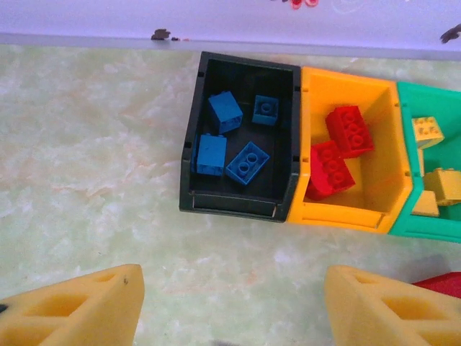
Based on the photo, the length of the orange bin at x=348, y=212 is estimated at 181 mm.
The blue brick at x=250, y=160 measures 33 mm across.
Between the orange bin at x=348, y=212 and the yellow brick at x=428, y=132, the lens is nearest to the orange bin.
